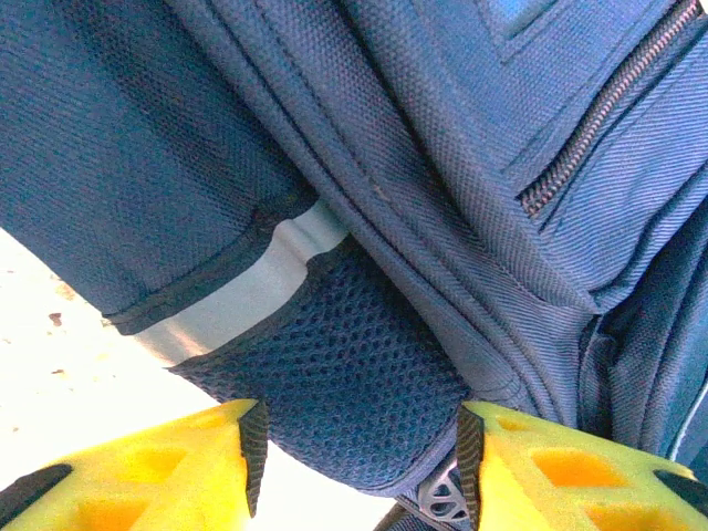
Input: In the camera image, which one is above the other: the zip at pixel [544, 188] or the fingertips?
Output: the zip at pixel [544, 188]
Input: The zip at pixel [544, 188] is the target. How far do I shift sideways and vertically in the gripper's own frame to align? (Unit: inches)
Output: right: 1.5 in and up: 1.8 in
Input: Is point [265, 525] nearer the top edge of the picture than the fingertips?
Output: no
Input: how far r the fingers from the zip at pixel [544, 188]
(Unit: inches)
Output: approx. 2.5 in
